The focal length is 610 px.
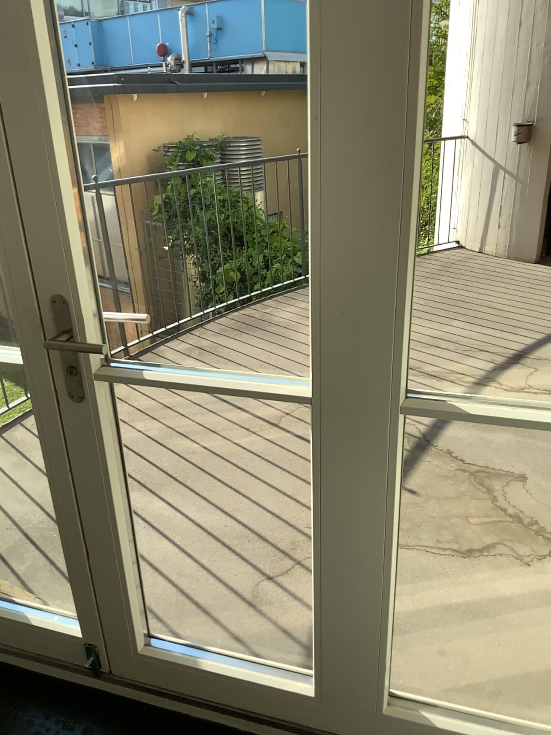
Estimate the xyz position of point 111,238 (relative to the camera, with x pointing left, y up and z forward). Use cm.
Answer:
(73, 56, 271)

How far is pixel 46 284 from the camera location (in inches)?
47.0

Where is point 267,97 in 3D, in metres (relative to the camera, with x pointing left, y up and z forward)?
(0.06, 1.71, 3.90)

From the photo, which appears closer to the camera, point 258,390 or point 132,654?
point 258,390

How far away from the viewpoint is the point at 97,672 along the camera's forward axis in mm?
1642

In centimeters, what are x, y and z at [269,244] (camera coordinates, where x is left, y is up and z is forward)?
(5, 82, 414)

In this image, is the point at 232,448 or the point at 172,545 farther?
the point at 232,448

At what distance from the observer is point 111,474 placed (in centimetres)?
136

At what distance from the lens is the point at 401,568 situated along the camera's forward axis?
2.02 m

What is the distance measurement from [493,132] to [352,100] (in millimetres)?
1287

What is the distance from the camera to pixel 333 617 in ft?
4.32

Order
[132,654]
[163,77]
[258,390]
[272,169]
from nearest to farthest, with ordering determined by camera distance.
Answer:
[258,390] < [132,654] < [163,77] < [272,169]

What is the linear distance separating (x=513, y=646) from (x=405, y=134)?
1.50 meters

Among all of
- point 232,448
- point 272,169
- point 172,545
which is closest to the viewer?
point 172,545

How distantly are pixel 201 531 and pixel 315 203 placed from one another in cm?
154

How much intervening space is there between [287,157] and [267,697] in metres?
3.43

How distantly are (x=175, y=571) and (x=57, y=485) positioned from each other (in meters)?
0.77

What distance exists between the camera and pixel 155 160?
9.71 feet

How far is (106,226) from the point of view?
8.70 ft

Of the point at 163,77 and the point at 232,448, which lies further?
the point at 163,77

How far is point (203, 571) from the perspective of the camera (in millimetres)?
2029

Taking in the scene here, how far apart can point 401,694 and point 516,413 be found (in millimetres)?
777

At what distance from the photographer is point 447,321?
91.5 inches
